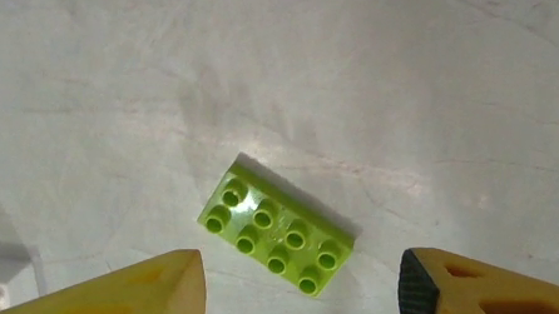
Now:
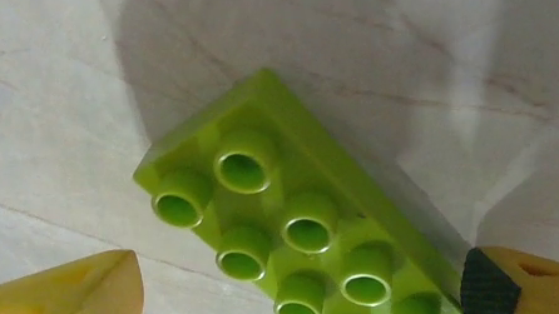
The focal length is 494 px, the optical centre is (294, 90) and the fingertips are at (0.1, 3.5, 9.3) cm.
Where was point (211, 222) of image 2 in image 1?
[231, 229]
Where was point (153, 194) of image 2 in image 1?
[204, 222]
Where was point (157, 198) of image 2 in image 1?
[206, 221]
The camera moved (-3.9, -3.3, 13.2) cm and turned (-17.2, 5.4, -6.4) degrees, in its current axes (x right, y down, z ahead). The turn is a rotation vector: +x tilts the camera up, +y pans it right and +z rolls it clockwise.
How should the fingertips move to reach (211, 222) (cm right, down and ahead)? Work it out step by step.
Same point in image 1: (231, 229)
Lens distortion: small
Without the rotation = (231, 229) rotated by (17.2, -5.4, 6.4) degrees = (179, 68)
Disparity in y = 68 - 222 = -154 px
Pixels from centre = 68 - 90 = -22 px
Depth = (focal length · move down - pixels from centre · move ahead) / disparity = (494 · (-3.3) - (-22) · 13.2) / (-154) = (-1630.2 - (-290.4)) / (-154) = -1339.8 / (-154) = 8.7 cm
Right of the camera = (x - centre x) · depth / focal length = (211 - 294) · 8.7 / 494 = -1.5 cm
Down from the camera = (y - centre y) · depth / focal length = (222 - 90) · 8.7 / 494 = 2.3 cm
Offset = (right, down, depth) - fingertips = (-1.5, 2.3, 8.7) - (0.1, 3.5, 9.3) = (-1.6, -1.2, -0.6) cm
Between the fingers? maybe
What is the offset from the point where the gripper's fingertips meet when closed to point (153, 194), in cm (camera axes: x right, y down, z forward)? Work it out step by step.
Same point in image 1: (204, 222)
Lens distortion: small
Without the rotation = (204, 222) rotated by (17.2, -5.4, 6.4) degrees = (152, 59)
Disparity in y = 59 - 194 = -135 px
Pixels from centre = 59 - 90 = -31 px
Depth = (focal length · move down - pixels from centre · move ahead) / disparity = (494 · (-3.3) - (-31) · 13.2) / (-135) = (-1630.2 - (-409.2)) / (-135) = -1221 / (-135) = 9.0 cm
Right of the camera = (x - centre x) · depth / focal length = (153 - 294) · 9.0 / 494 = -2.6 cm
Down from the camera = (y - centre y) · depth / focal length = (194 - 90) · 9.0 / 494 = 1.9 cm
Offset = (right, down, depth) - fingertips = (-2.6, 1.9, 9.0) - (0.1, 3.5, 9.3) = (-2.7, -1.6, -0.3) cm
Between the fingers? maybe
